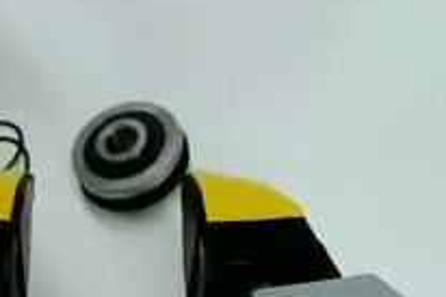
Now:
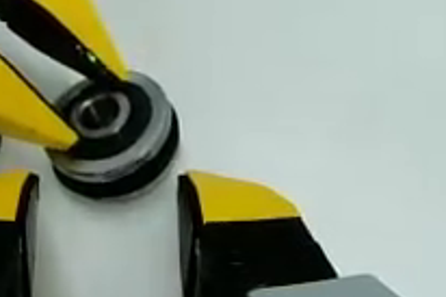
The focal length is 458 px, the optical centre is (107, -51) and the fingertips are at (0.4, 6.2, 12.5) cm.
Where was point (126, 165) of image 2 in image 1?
[142, 184]
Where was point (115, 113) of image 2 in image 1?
[134, 140]
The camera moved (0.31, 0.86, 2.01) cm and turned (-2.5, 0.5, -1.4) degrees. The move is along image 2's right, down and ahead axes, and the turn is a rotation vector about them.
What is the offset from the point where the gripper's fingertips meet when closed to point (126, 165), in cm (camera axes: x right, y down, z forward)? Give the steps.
Same point in image 1: (142, 184)
Lens distortion: too large to triangulate
Depth by eye ~ 12.0 cm
Right of the camera ~ 0.6 cm
Down from the camera ~ 6.1 cm
From the fingertips = (right, down, depth) - fingertips = (0.6, 6.1, 12.0) - (0.4, 6.2, 12.5) = (0.2, -0.1, -0.5) cm
If I closed now, would that point be between the fingertips? yes
